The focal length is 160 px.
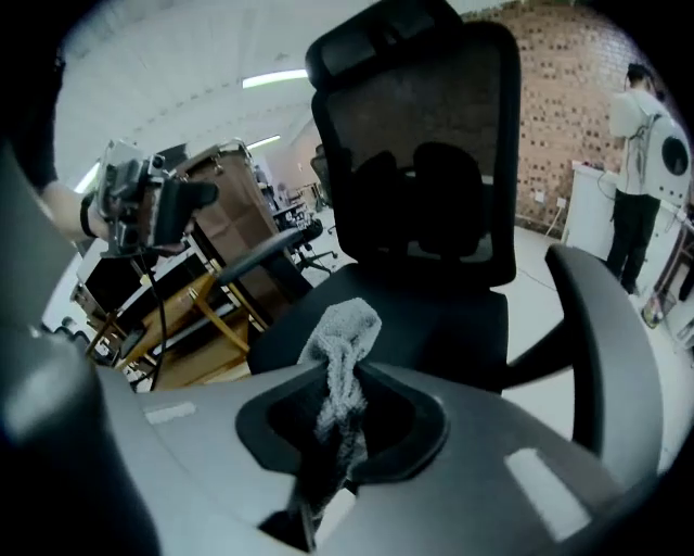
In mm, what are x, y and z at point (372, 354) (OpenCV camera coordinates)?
(45, 143, 286)

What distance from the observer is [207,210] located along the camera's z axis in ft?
1.556

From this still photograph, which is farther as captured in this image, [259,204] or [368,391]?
[259,204]

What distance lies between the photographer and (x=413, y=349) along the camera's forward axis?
0.272 m

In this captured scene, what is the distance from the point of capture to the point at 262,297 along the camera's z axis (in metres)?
0.710

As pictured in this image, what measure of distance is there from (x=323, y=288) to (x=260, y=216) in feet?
1.368

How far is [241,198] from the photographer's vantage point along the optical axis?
0.529m

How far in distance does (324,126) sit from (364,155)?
179 millimetres

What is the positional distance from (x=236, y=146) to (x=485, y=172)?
2.515ft

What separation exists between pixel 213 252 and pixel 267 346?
1.517 feet

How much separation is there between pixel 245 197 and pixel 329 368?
2.275ft

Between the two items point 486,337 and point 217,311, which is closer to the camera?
point 486,337

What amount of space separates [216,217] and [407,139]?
2.189 feet

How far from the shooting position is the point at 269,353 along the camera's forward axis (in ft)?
1.107

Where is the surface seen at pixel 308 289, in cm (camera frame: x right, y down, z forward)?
(-12.4, 3.7, 50.4)

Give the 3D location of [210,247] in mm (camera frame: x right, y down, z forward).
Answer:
(-532, -119, 521)

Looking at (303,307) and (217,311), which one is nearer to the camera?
(303,307)

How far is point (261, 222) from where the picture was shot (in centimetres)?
61.0

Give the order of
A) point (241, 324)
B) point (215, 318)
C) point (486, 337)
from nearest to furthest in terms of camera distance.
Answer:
1. point (486, 337)
2. point (215, 318)
3. point (241, 324)

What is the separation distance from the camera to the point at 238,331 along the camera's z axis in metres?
0.558

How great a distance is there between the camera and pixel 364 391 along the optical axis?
91 mm

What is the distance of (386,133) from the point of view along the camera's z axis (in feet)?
0.931

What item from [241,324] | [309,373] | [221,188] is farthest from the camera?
[241,324]
